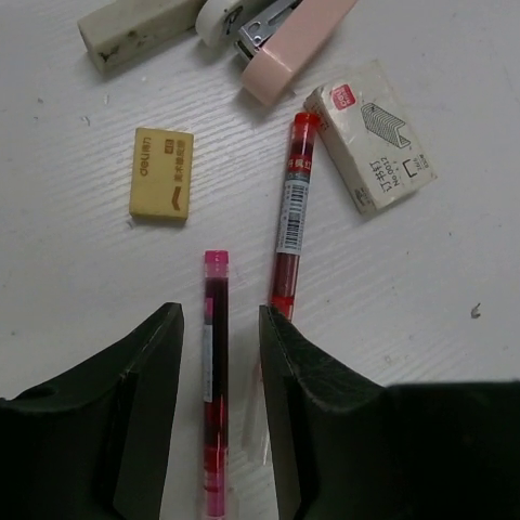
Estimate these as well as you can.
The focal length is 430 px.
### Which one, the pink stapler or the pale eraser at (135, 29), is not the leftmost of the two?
the pink stapler

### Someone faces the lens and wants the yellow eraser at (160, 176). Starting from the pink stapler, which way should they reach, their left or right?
right

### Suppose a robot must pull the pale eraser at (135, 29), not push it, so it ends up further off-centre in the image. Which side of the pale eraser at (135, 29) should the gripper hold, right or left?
left

